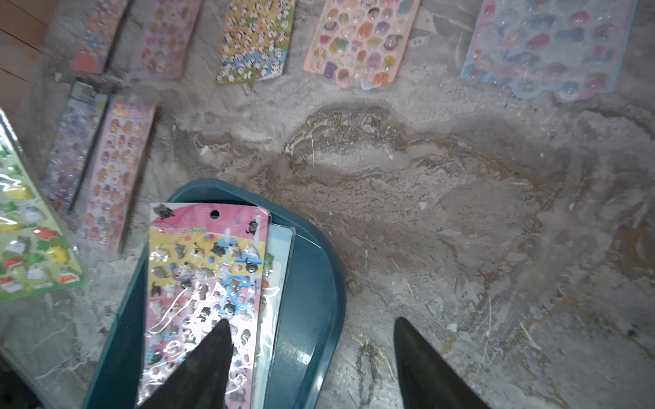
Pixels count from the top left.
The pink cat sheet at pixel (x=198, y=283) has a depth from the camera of 8.1 inches.
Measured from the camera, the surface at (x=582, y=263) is 6.0 inches away.
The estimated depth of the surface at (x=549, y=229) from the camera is 6.3 inches.
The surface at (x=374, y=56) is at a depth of 8.8 inches.
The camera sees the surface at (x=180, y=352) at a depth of 8.1 inches.
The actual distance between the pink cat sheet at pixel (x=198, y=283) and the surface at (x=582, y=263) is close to 11.4 inches.
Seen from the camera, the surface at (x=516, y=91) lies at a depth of 7.1 inches.
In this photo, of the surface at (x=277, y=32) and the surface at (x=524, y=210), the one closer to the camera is the surface at (x=524, y=210).
